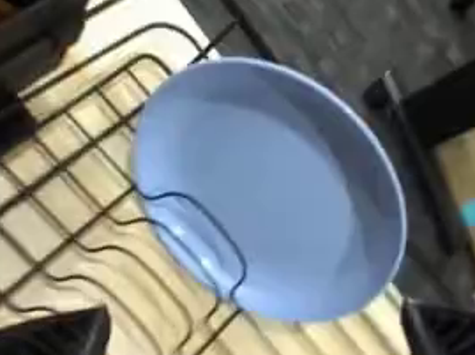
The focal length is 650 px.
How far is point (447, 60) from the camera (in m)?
2.046
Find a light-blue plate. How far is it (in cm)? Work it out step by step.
Location: (271, 188)
Endpoints: (162, 82), (376, 296)
Size in the image = sqrt((376 - 162)**2 + (296 - 82)**2) = 303 px
Real size ~ 17.7 cm
Distance = focal length * real size / size in the image = 650 * 17.7 / 303 = 38.0 cm
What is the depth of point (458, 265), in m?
1.921
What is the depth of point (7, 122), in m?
0.368
